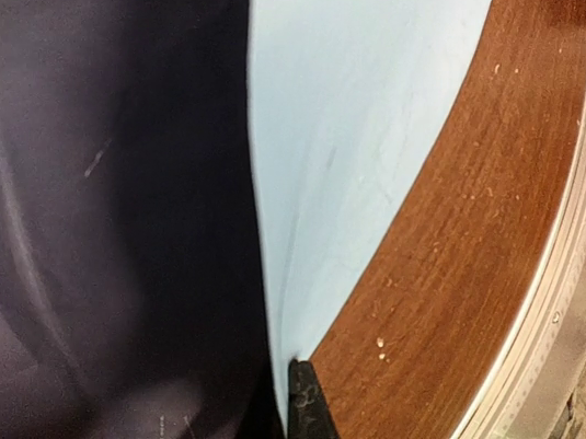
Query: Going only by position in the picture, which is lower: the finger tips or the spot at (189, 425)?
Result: the spot at (189, 425)
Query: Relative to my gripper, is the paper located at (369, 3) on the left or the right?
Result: right
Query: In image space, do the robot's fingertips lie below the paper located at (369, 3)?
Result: yes
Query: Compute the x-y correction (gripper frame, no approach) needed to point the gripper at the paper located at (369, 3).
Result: 0.9 in to the right; 3.8 in up
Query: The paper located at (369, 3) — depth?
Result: about 3.7 in
